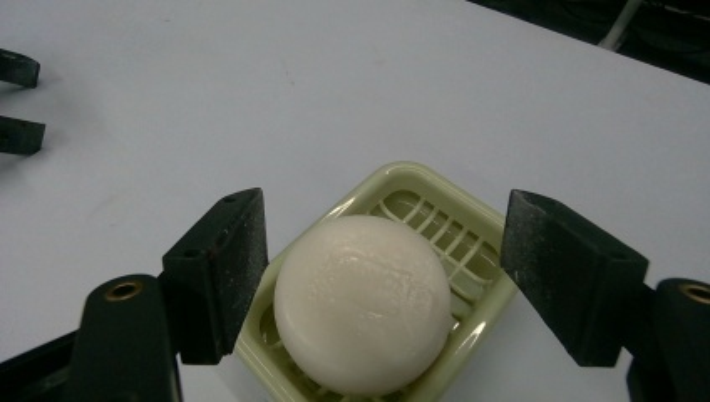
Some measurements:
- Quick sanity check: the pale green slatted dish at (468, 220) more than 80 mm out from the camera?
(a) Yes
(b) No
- (a)
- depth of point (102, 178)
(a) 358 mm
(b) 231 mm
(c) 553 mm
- (b)
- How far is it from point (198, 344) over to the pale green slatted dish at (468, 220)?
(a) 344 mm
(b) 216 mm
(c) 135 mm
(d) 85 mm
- (c)
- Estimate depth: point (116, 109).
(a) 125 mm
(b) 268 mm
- (b)
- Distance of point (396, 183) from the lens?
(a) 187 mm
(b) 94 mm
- (a)
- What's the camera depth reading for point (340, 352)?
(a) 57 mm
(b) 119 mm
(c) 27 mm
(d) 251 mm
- (b)
